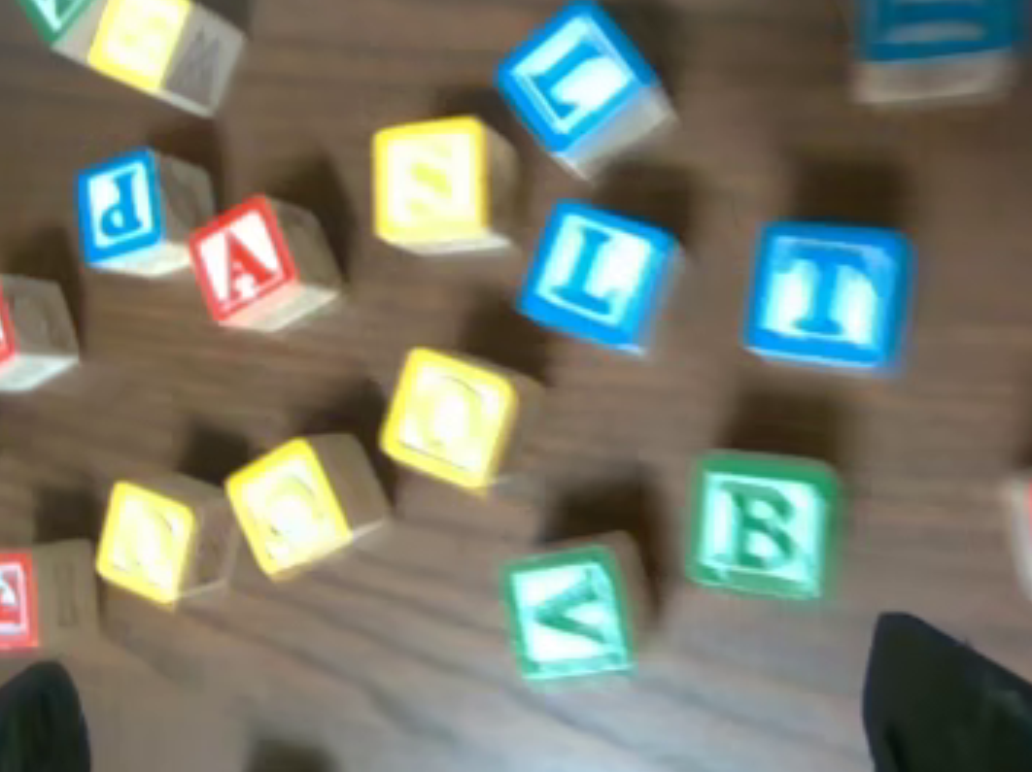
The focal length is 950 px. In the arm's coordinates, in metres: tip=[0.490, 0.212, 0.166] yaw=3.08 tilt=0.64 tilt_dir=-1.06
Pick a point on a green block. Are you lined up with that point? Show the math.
Green block: at (765, 508)
Where the gripper would land if lowered vertically: (682, 567)
Offset right in the image ≈ 0.023 m
Offset up in the image ≈ 0.016 m
Image right, in the arm's axes = (cos(yaw), sin(yaw)) = (cos(3.08), sin(3.08)) = (-0.998, 0.062)
Image up, in the arm's axes = (-sin(yaw), cos(yaw)) = (-0.062, -0.998)
Move = offset right × image right + offset up × image up = 0.023 × (-0.998, 0.062) + 0.016 × (-0.062, -0.998) = (-0.024, -0.015) m
Target = tip + move = (0.490, 0.212) + (-0.024, -0.015) = (0.466, 0.197) m
Length of the move = √((-0.024)² + (-0.015)²) = 0.028 m
Lined up (within 0.02 m)? 0.028 ≥ 0.02, so no
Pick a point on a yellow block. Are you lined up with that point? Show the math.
Yellow block: at (150, 10)
Where the gripper would land if lowered vertically: (682, 567)
Offset right in the image ≈ -0.149 m
Offset up in the image ≈ 0.163 m
Image right, in the arm's axes = (cos(yaw), sin(yaw)) = (cos(3.08), sin(3.08)) = (-0.998, 0.062)
Image up, in the arm's axes = (-sin(yaw), cos(yaw)) = (-0.062, -0.998)
Move = offset right × image right + offset up × image up = -0.149 × (-0.998, 0.062) + 0.163 × (-0.062, -0.998) = (0.139, -0.172) m
Target = tip + move = (0.490, 0.212) + (0.139, -0.172) = (0.629, 0.040) m
Length of the move = √(0.139² + (-0.172)²) = 0.221 m
Lined up (within 0.02 m)? 0.221 ≥ 0.02, so no
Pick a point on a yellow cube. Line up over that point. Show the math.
Yellow cube: at (441, 158)
Where the gripper would land if lowered vertically: (682, 567)
Offset right in the image ≈ -0.056 m
Offset up in the image ≈ 0.106 m
Image right, in the arm's axes = (cos(yaw), sin(yaw)) = (cos(3.08), sin(3.08)) = (-0.998, 0.062)
Image up, in the arm's axes = (-sin(yaw), cos(yaw)) = (-0.062, -0.998)
Move = offset right × image right + offset up × image up = -0.056 × (-0.998, 0.062) + 0.106 × (-0.062, -0.998) = (0.049, -0.109) m
Target = tip + move = (0.490, 0.212) + (0.049, -0.109) = (0.539, 0.103) m
Length of the move = √(0.049² + (-0.109)²) = 0.120 m
Already lined up (within 0.02 m)? 0.120 ≥ 0.02, so no
